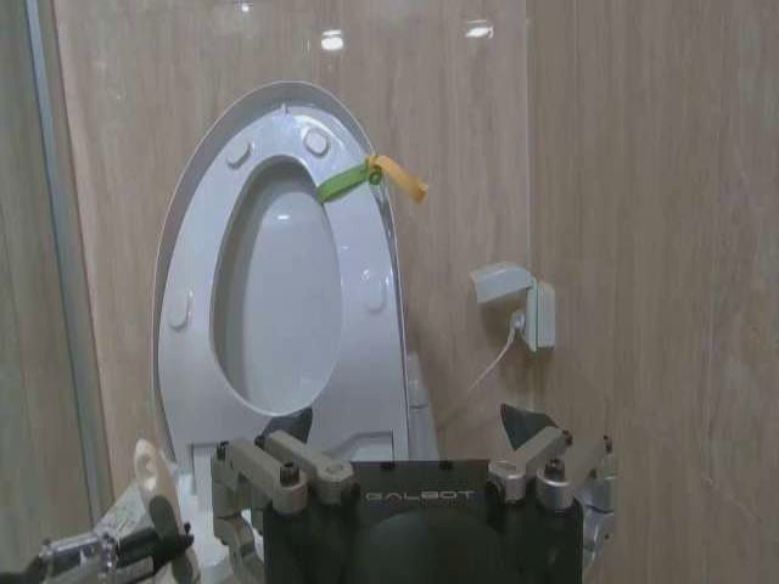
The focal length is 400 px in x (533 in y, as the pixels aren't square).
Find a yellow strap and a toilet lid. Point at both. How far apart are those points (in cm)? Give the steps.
Yellow strap: at (404, 179), depth: about 57.8 cm
Toilet lid: at (276, 291), depth: about 64.9 cm
Offset across the image: about 24.1 cm
Depth offset = 64.9 - 57.8 = 7.1 cm
Total distance = sqrt(offset across the image^2 + depth offset^2) = sqrt(24.1^2 + 7.1^2) = 25.1 cm
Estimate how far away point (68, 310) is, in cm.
92.1
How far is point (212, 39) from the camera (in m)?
0.878
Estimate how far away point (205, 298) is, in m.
0.592
